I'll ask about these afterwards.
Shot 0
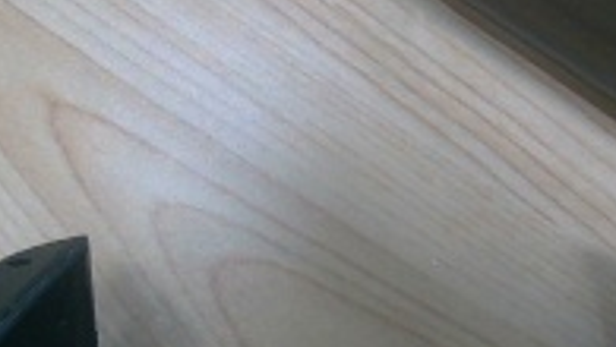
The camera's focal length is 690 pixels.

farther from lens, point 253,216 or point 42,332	Point 253,216.
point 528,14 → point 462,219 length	4 cm.
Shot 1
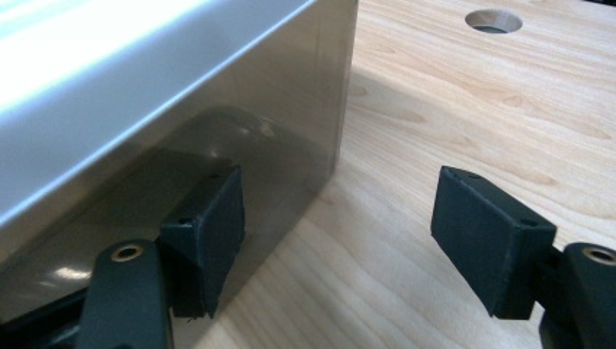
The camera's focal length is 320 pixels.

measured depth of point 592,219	16 cm.
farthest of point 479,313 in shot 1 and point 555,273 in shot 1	Point 479,313 in shot 1.
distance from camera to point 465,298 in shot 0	11 cm.
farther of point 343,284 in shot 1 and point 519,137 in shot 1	Point 519,137 in shot 1.
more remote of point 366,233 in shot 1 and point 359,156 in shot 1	Point 359,156 in shot 1.
